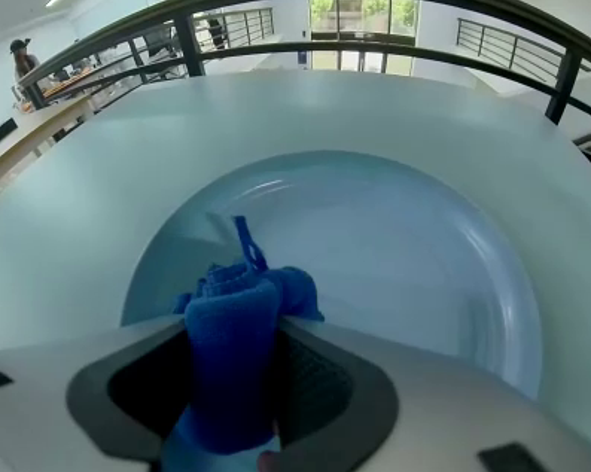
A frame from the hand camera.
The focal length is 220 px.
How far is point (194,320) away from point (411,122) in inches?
around 14.7 in

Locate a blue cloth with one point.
(240,292)

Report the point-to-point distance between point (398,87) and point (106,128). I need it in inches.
around 24.8 in

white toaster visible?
nope

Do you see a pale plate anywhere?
yep

